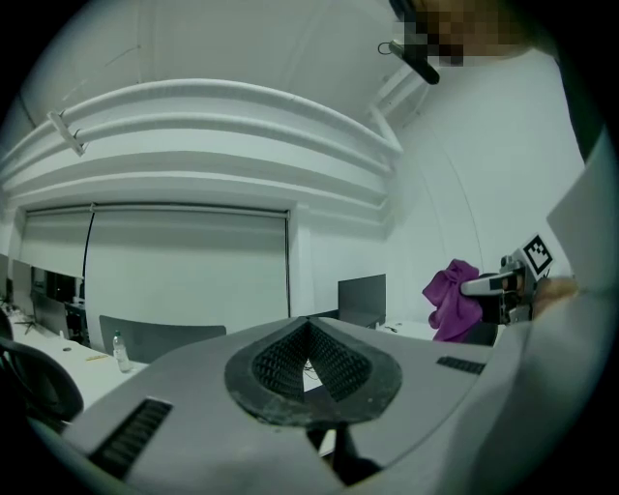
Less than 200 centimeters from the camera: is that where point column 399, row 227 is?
yes

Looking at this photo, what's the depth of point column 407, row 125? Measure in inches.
49.3 inches

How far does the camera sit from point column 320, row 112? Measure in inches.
22.9 inches

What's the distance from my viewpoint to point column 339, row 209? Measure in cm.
126.9 centimeters

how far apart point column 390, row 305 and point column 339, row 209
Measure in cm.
109.5 centimeters

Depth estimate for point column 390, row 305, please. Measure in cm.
132.5 centimeters

